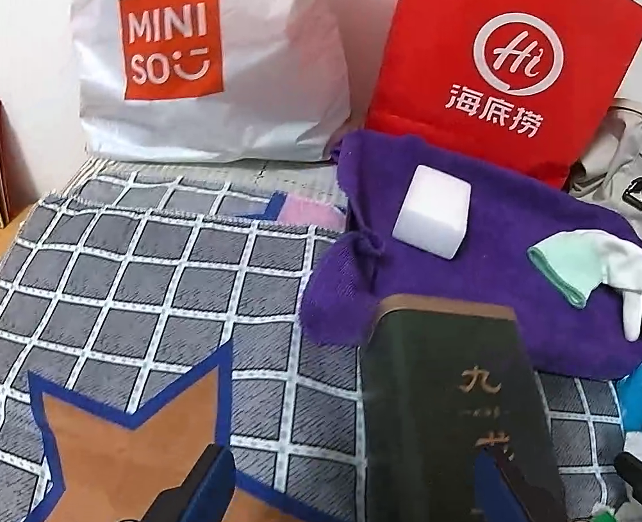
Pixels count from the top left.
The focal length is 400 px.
The estimated depth of the spot at pixel (189, 494) from the camera is 78 mm.
Looking at the spot at pixel (200, 424) and the spot at pixel (300, 267), the one further back is the spot at pixel (300, 267).
The spot at pixel (64, 435) has a depth from the camera of 163 mm.
The z-distance from the camera to the spot at pixel (397, 133) is 376 mm.
Between the spot at pixel (94, 350) and the spot at pixel (73, 233), the one more in the foreground is the spot at pixel (94, 350).
